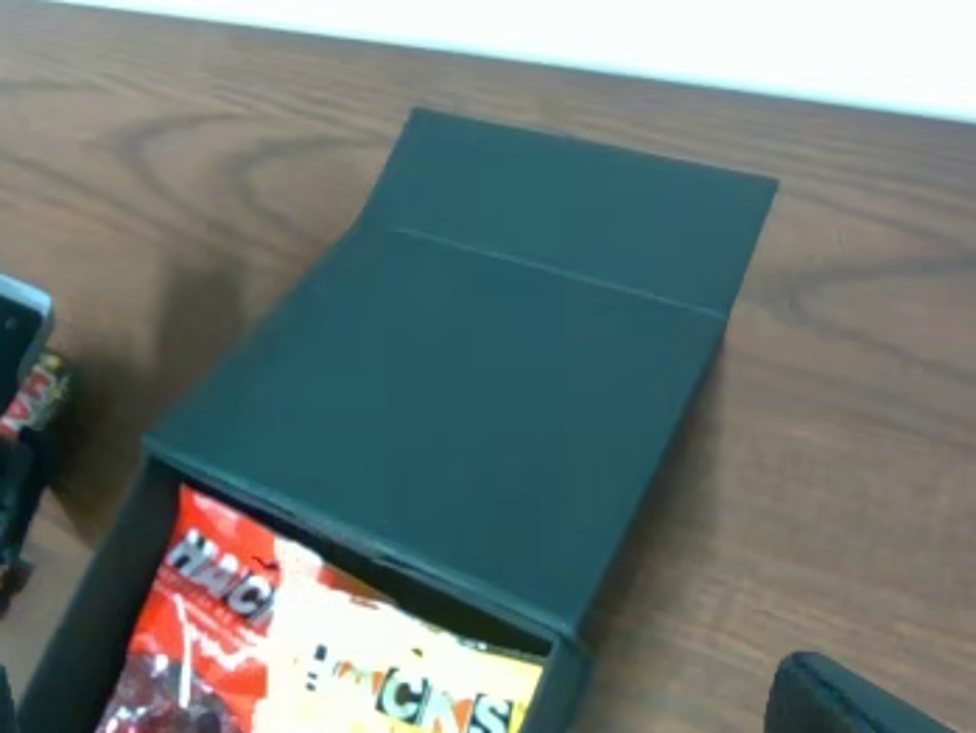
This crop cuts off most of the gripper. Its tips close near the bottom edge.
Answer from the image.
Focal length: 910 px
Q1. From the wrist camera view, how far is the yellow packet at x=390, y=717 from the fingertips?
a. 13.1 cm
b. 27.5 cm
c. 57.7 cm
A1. b

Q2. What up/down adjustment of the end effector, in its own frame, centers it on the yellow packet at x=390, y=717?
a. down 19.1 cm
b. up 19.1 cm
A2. a

